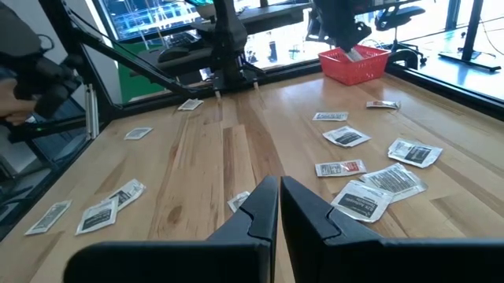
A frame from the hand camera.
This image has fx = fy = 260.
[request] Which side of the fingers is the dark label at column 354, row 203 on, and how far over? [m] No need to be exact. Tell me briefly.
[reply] From here, 0.10 m right.
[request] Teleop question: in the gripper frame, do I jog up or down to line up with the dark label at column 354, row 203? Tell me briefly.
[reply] Shift down.
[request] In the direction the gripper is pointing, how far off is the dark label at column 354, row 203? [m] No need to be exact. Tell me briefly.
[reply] Looks like 0.15 m.
